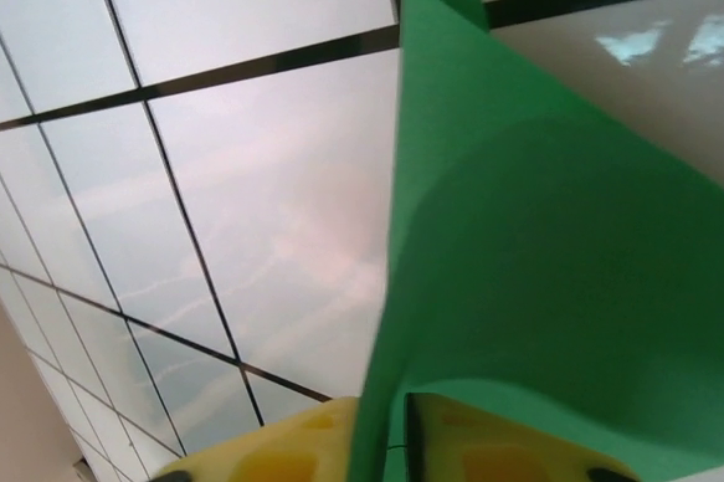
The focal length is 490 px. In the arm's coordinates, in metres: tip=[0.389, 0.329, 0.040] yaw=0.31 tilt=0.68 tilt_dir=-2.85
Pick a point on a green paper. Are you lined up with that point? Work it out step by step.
Green paper: at (583, 288)
Spot straight below the gripper: (433, 375)
Error right in the picture ~ 0.026 m
Error up in the picture ~ 0.028 m
Picture right, in the arm's axes = (cos(yaw), sin(yaw)) = (cos(0.31), sin(0.31)) = (0.952, 0.305)
Picture up, in the arm's axes = (-sin(yaw), cos(yaw)) = (-0.305, 0.952)
Move = error right * picture right + error up * picture up = 0.026 * (0.952, 0.305) + 0.028 * (-0.305, 0.952) = (0.016, 0.035) m
Target = tip + move = (0.389, 0.329) + (0.016, 0.035) = (0.405, 0.364) m
Length of the move = sqrt(0.016**2 + 0.035**2) = 0.038 m
Lined up (within 0.02 m)? 0.038 >= 0.02, so no
